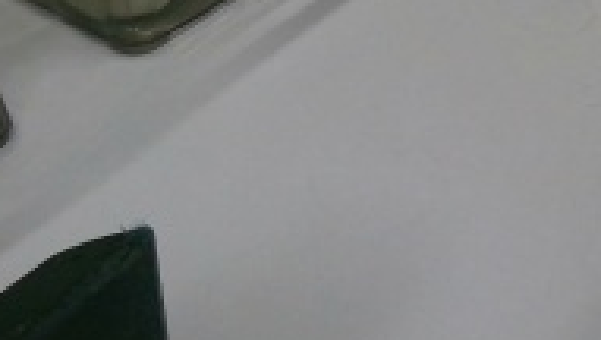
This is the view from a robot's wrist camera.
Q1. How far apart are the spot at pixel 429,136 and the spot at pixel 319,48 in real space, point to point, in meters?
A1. ~0.056 m

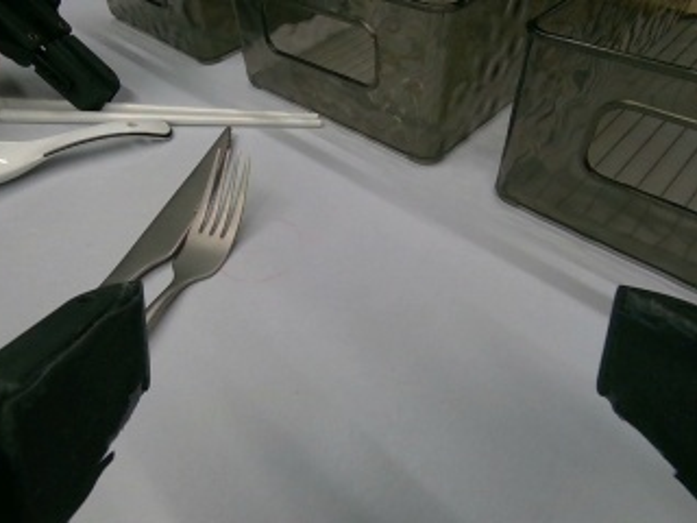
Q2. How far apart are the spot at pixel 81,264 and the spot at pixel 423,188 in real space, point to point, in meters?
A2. ~0.161 m

